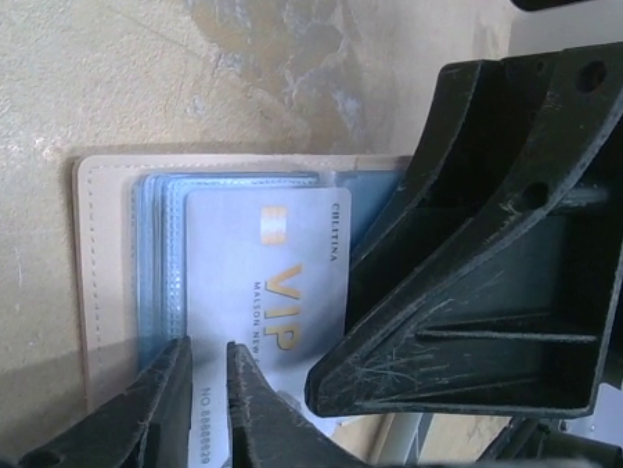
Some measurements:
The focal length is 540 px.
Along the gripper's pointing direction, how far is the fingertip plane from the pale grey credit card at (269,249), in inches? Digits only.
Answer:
1.0
